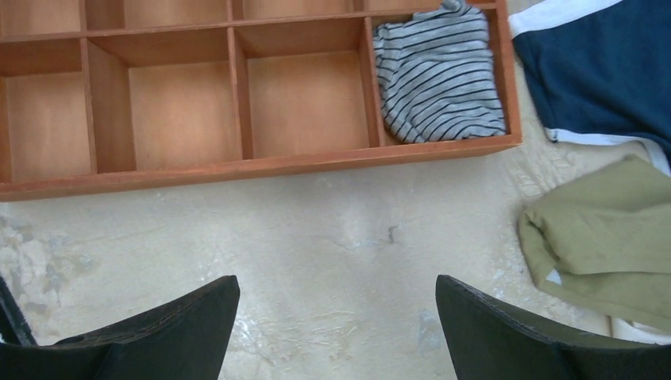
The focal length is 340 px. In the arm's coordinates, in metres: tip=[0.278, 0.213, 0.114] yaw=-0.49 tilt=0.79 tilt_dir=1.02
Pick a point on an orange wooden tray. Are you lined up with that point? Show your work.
Orange wooden tray: at (166, 93)
Where the gripper would land if it went straight down: (327, 251)
Gap right in the picture ≈ -0.117 m
Gap up in the picture ≈ 0.115 m
Picture right, in the arm's axes = (cos(yaw), sin(yaw)) = (cos(-0.49), sin(-0.49)) = (0.882, -0.471)
Picture up, in the arm's axes = (-sin(yaw), cos(yaw)) = (0.471, 0.882)
Move = gap right × picture right + gap up × picture up = -0.117 × (0.882, -0.471) + 0.115 × (0.471, 0.882) = (-0.049, 0.157) m
Target = tip + move = (0.278, 0.213) + (-0.049, 0.157) = (0.229, 0.370) m
Length of the move = √((-0.049)² + 0.157²) = 0.164 m
Lined up (within 0.02 m)? 0.164 ≥ 0.02, so no
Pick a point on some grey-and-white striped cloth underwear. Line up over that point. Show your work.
Grey-and-white striped cloth underwear: at (441, 103)
Where the gripper would land if it went straight down: (327, 251)
Gap right in the picture ≈ 0.070 m
Gap up in the picture ≈ 0.096 m
Picture right, in the arm's axes = (cos(yaw), sin(yaw)) = (cos(-0.49), sin(-0.49)) = (0.882, -0.471)
Picture up, in the arm's axes = (-sin(yaw), cos(yaw)) = (0.471, 0.882)
Move = gap right × picture right + gap up × picture up = 0.070 × (0.882, -0.471) + 0.096 × (0.471, 0.882) = (0.107, 0.052) m
Target = tip + move = (0.278, 0.213) + (0.107, 0.052) = (0.385, 0.265) m
Length of the move = √(0.107² + 0.052²) = 0.119 m
Already lined up (within 0.02 m)? 0.119 ≥ 0.02, so no
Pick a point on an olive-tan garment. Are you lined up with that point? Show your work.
Olive-tan garment: at (595, 229)
Where the gripper would land if it went straight down: (327, 251)
Gap right in the picture ≈ 0.184 m
Gap up in the picture ≈ 0.016 m
Picture right, in the arm's axes = (cos(yaw), sin(yaw)) = (cos(-0.49), sin(-0.49)) = (0.882, -0.471)
Picture up, in the arm's axes = (-sin(yaw), cos(yaw)) = (0.471, 0.882)
Move = gap right × picture right + gap up × picture up = 0.184 × (0.882, -0.471) + 0.016 × (0.471, 0.882) = (0.170, -0.073) m
Target = tip + move = (0.278, 0.213) + (0.170, -0.073) = (0.448, 0.140) m
Length of the move = √(0.170² + (-0.073)²) = 0.185 m
Lined up (within 0.02 m)? 0.185 ≥ 0.02, so no
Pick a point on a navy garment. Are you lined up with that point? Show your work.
Navy garment: at (595, 57)
Where the gripper would land if it went straight down: (327, 251)
Gap right in the picture ≈ 0.207 m
Gap up in the picture ≈ 0.147 m
Picture right, in the arm's axes = (cos(yaw), sin(yaw)) = (cos(-0.49), sin(-0.49)) = (0.882, -0.471)
Picture up, in the arm's axes = (-sin(yaw), cos(yaw)) = (0.471, 0.882)
Move = gap right × picture right + gap up × picture up = 0.207 × (0.882, -0.471) + 0.147 × (0.471, 0.882) = (0.252, 0.032) m
Target = tip + move = (0.278, 0.213) + (0.252, 0.032) = (0.530, 0.245) m
Length of the move = √(0.252² + 0.032²) = 0.254 m
Lined up (within 0.02 m)? 0.254 ≥ 0.02, so no
